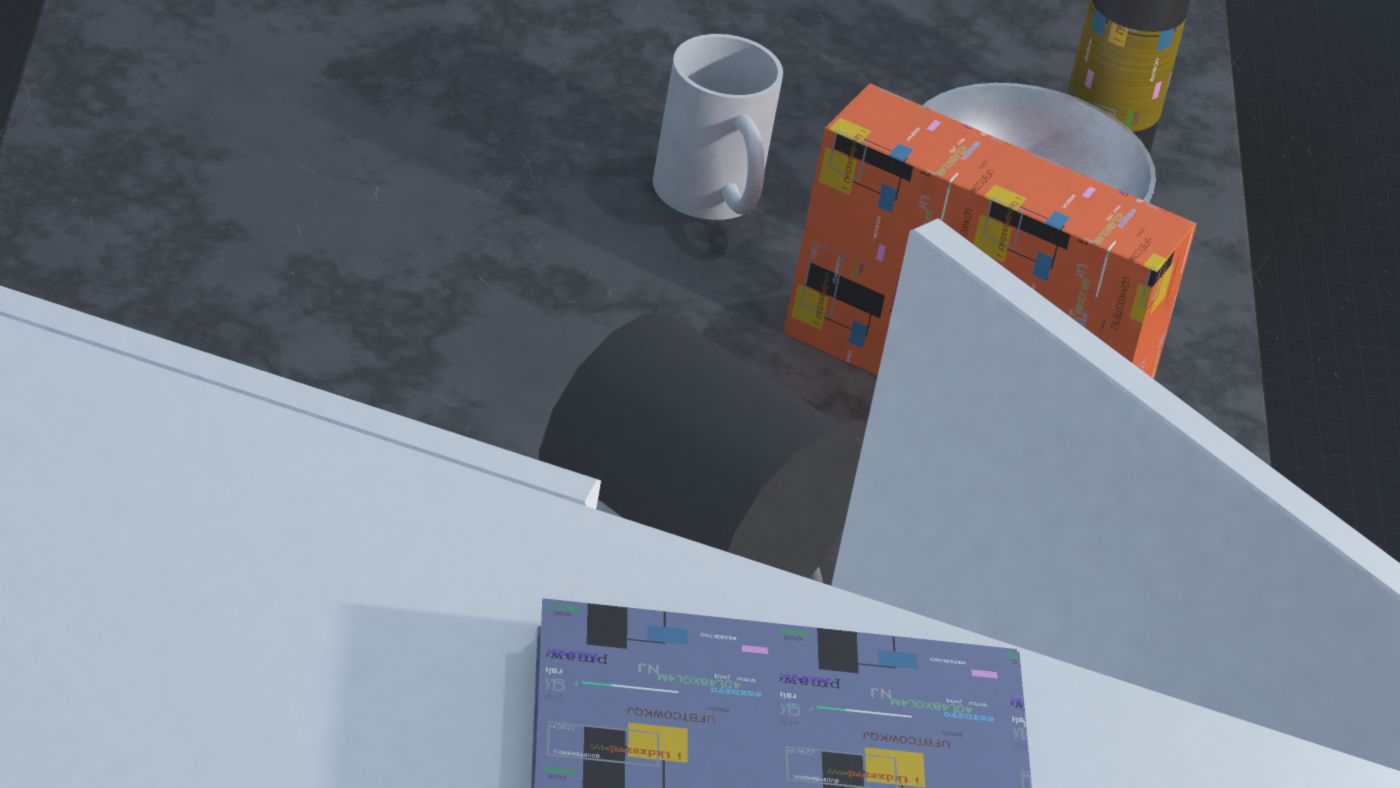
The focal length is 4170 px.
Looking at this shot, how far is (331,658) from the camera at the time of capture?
4.084 ft

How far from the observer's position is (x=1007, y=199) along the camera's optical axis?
231.7 centimetres

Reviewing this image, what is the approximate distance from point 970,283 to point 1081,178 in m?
0.912

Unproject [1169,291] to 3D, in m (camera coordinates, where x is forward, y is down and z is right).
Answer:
(2.336, -0.057, 0.263)

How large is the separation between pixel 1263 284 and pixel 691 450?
1.939m

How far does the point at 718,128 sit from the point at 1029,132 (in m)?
0.213

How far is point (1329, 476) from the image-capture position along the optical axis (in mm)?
3472

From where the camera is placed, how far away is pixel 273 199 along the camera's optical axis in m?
2.468

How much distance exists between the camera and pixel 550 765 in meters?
1.205

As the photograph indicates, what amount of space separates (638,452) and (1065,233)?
554 millimetres

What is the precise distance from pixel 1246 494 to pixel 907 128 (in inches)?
39.34

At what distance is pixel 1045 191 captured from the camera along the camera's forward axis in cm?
232.8

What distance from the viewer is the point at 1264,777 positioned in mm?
1264

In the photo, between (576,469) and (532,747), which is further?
(576,469)

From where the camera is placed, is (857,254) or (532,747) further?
(857,254)

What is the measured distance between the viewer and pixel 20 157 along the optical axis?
97.02 inches

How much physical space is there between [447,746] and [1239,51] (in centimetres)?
282.8

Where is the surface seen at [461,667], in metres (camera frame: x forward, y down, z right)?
(1.250, 0.082, -0.071)

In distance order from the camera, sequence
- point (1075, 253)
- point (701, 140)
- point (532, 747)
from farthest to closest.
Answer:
point (701, 140) > point (1075, 253) > point (532, 747)

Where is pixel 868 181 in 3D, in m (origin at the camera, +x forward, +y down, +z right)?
(2.351, -0.120, 0.095)

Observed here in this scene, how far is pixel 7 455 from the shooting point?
1294mm

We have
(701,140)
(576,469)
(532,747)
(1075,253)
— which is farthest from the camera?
(701,140)

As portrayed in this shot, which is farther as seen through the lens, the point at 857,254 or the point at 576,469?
the point at 857,254
